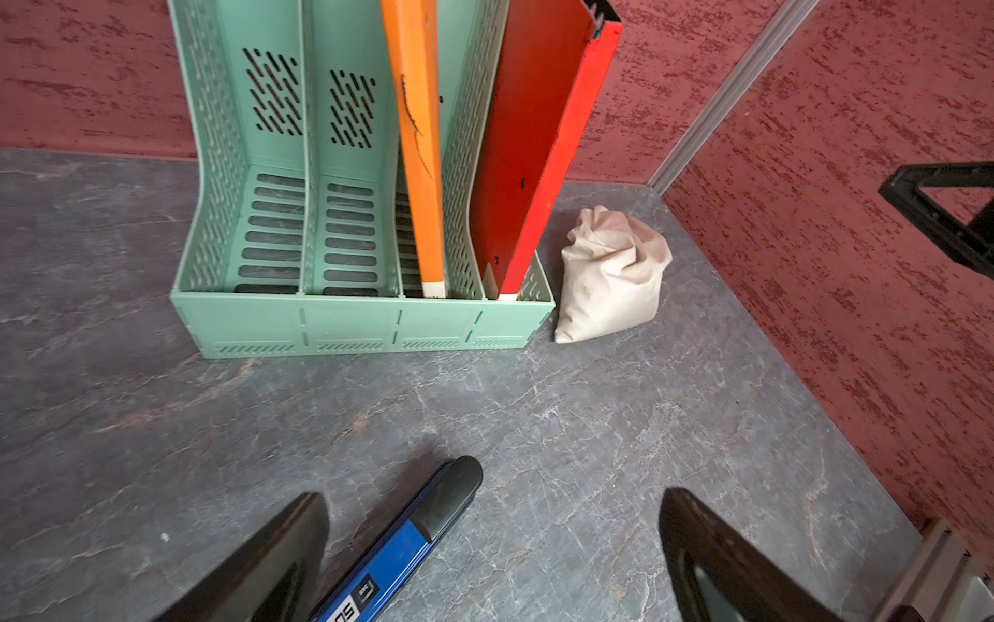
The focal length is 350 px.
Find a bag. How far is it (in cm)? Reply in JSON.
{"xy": [610, 274], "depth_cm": 42.5}
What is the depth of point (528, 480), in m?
0.355
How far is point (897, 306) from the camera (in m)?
0.550
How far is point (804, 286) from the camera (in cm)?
64.9
